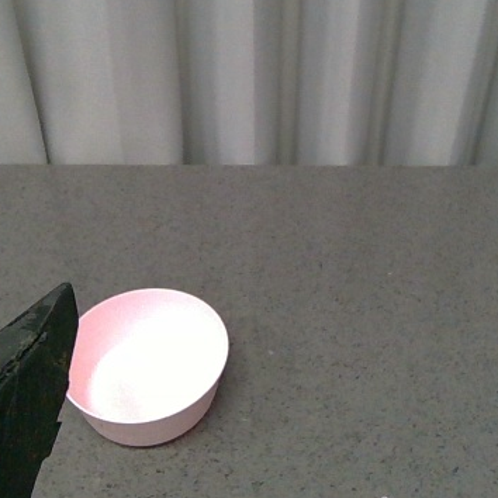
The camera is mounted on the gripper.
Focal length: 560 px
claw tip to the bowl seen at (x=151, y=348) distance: 15 inches
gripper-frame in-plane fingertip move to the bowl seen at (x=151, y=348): 4 inches left, 11 inches down
